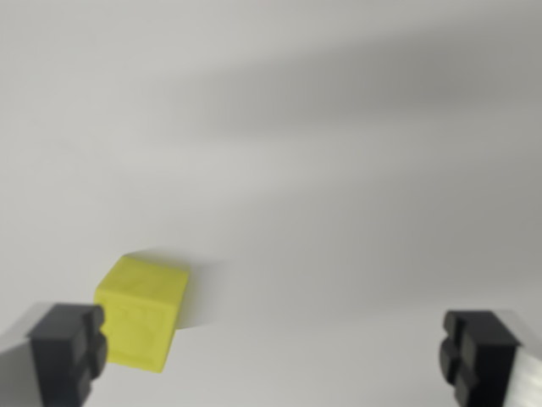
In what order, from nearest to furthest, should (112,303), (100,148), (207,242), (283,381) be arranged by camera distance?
(112,303)
(100,148)
(207,242)
(283,381)

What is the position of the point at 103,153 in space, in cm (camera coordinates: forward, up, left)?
(30.7, 3.6, 12.4)

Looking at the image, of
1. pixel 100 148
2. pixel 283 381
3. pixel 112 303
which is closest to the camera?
pixel 112 303

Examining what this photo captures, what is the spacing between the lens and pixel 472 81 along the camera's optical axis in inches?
11.65

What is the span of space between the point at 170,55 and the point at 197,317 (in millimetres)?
199

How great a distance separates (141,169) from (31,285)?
0.130 m

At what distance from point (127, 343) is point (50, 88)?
181 mm

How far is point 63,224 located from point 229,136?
0.463 ft

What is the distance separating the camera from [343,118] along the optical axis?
0.302m

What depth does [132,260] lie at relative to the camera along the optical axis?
0.327 m

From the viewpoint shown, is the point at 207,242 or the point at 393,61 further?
the point at 207,242

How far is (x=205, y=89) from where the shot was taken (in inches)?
11.63

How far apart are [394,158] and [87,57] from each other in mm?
222

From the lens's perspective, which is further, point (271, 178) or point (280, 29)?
point (271, 178)

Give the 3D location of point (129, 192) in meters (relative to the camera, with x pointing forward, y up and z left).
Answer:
(0.316, 0.009, 0.109)

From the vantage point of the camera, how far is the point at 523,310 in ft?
1.124

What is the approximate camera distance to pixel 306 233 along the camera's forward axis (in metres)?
0.327

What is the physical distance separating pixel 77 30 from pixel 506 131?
30.1 centimetres

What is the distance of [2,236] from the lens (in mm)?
324

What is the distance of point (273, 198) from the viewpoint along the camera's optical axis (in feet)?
1.046

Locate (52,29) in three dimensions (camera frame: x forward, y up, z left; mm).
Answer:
(284, 115, 148)

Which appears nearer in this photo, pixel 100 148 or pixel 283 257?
pixel 100 148

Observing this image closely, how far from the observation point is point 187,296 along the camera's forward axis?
0.340 meters
